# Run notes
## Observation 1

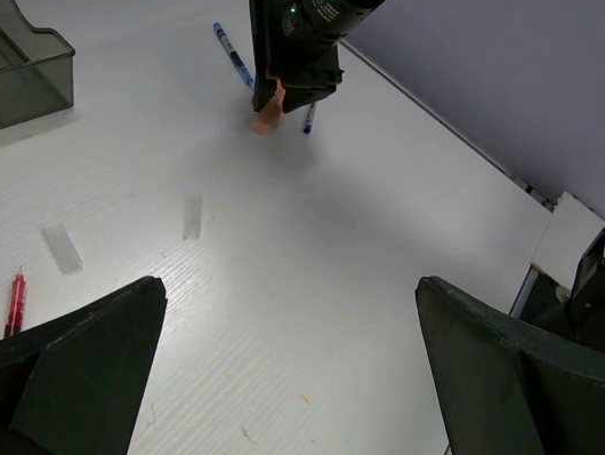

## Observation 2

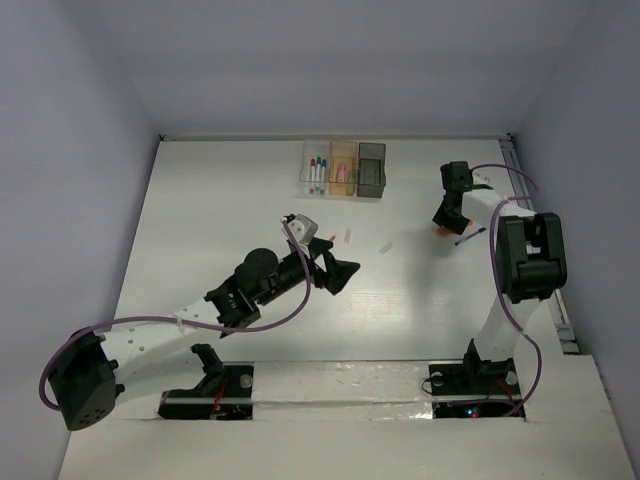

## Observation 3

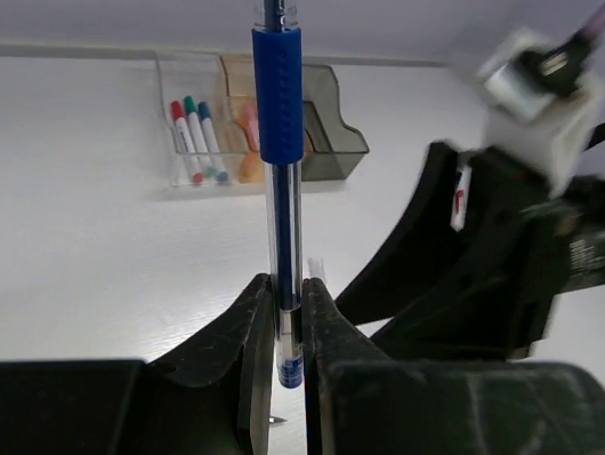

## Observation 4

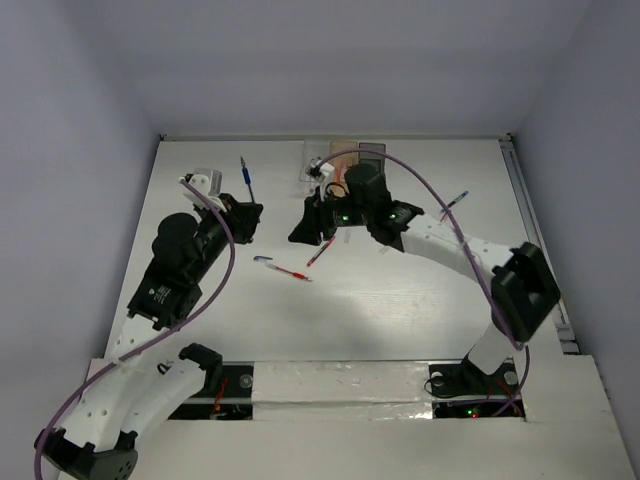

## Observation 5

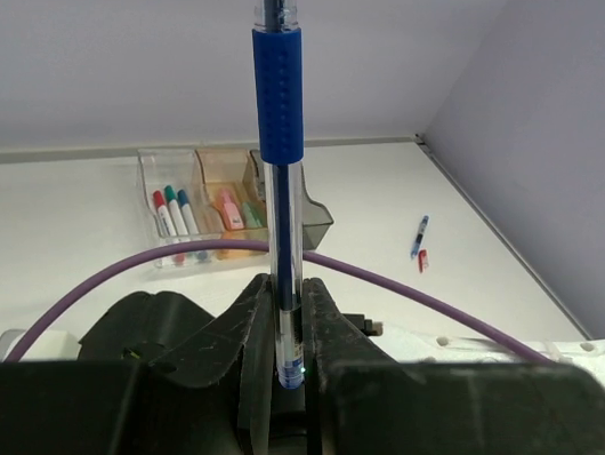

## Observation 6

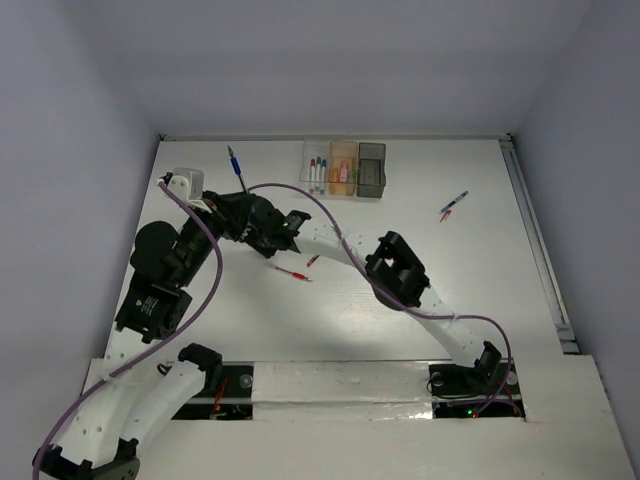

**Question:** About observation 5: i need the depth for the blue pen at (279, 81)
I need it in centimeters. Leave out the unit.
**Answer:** 9.4

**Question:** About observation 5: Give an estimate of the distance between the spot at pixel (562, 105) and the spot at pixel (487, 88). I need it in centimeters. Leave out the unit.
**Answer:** 15.9

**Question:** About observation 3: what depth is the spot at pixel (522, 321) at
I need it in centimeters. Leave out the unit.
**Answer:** 21.0

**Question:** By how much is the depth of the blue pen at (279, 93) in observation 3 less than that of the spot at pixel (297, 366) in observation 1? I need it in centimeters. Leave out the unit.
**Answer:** 26.9

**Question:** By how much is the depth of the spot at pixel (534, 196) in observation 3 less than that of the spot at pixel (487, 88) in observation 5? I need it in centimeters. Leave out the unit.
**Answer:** 71.7

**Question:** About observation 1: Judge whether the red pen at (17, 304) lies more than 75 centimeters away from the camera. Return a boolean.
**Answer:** False

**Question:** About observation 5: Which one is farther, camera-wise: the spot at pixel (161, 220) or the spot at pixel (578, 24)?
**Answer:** spot at pixel (578, 24)

